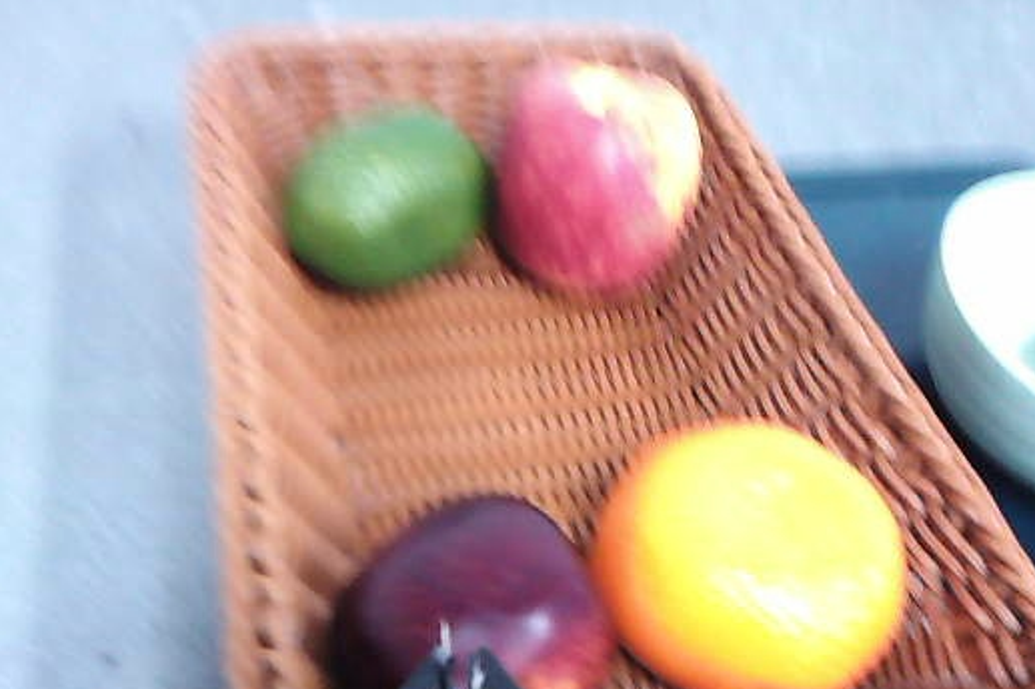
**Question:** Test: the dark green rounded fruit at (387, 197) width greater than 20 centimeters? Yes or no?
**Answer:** no

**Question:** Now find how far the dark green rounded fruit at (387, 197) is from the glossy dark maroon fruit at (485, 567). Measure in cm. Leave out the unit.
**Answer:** 14.9

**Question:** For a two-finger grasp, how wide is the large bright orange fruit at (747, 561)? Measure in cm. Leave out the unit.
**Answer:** 7.6

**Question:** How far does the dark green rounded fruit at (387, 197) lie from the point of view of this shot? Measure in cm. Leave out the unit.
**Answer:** 30.0

